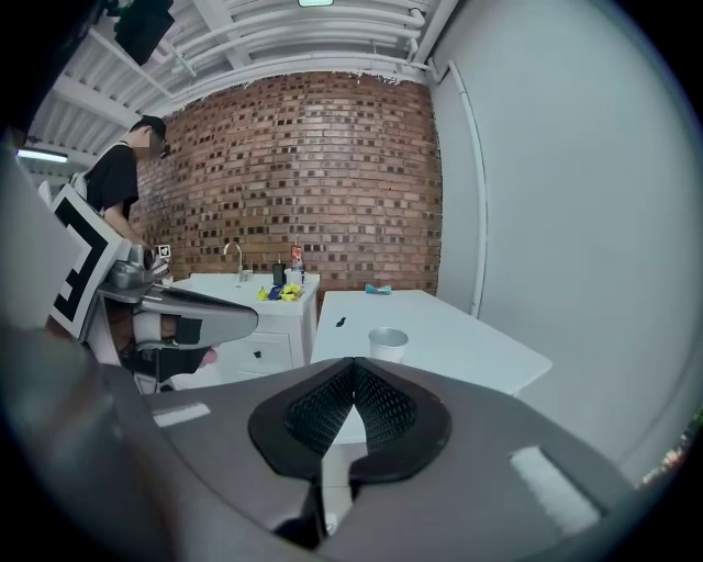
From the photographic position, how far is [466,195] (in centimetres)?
80.4

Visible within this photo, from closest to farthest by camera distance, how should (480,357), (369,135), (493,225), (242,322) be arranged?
(242,322) → (480,357) → (493,225) → (369,135)

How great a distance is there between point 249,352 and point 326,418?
76.1 cm

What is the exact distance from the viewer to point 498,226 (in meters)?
0.611

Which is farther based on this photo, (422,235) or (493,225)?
(422,235)

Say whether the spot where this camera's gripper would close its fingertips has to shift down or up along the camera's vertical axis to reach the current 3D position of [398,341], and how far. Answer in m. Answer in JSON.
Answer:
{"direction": "down", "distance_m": 0.075}

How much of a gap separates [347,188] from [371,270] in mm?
565

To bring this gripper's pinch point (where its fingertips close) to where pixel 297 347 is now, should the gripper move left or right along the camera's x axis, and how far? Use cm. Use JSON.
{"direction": "left", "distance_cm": 22.6}

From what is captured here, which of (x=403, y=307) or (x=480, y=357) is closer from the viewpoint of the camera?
(x=480, y=357)

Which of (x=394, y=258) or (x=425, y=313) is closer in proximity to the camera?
(x=425, y=313)

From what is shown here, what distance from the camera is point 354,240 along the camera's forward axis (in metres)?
1.055

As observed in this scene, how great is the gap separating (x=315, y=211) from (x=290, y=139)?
56.2 cm

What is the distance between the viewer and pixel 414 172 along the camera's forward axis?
3.281ft

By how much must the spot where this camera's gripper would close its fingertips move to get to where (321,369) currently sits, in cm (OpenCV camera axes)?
(-1.3, 0.3, -1.4)

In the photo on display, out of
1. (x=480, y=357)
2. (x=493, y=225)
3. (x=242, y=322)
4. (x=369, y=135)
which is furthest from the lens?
(x=369, y=135)

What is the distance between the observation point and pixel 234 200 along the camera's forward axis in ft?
3.083

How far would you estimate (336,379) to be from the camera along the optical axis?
8.7 cm

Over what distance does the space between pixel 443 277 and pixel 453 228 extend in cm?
34.0

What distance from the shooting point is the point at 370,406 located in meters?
0.081

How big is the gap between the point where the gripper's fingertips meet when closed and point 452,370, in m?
0.339

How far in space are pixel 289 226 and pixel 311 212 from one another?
17.0 centimetres

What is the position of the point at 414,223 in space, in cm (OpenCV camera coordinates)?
(41.9, -37.1, 106.4)

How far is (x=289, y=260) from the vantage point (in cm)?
104.3

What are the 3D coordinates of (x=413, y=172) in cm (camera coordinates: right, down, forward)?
(41.7, -72.8, 100.0)

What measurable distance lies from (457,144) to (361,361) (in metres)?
1.308

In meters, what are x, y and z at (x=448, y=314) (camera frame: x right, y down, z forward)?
(0.396, 0.154, 0.623)

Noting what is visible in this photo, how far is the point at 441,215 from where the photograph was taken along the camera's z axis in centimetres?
106.7
